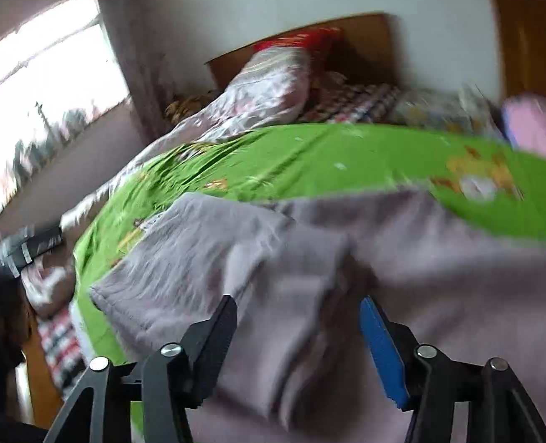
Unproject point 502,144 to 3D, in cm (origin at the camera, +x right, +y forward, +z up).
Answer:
(35.3, 27.1, 13.1)

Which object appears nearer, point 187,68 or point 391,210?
point 391,210

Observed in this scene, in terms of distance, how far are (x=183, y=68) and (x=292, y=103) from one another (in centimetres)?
166.9

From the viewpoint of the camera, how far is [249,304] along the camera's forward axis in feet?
0.552

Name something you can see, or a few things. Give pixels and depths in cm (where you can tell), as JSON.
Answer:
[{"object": "pants", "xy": [338, 294], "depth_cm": 16.1}, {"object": "window", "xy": [37, 99]}]

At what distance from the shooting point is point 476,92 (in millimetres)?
884

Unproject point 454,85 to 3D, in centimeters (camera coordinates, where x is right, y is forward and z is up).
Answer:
(95.5, 99.9, 76.8)

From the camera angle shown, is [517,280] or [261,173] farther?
[261,173]

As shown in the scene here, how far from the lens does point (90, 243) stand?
0.468m

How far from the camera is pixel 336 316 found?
156mm

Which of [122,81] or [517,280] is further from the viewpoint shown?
[122,81]

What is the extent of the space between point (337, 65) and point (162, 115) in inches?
60.95

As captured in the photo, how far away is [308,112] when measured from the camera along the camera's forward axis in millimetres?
1140

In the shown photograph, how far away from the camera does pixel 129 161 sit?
202.3cm

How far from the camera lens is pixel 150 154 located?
1.233 meters

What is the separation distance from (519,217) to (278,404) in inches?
10.71

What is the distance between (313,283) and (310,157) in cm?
27.2

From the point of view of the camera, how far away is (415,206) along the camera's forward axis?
0.698ft
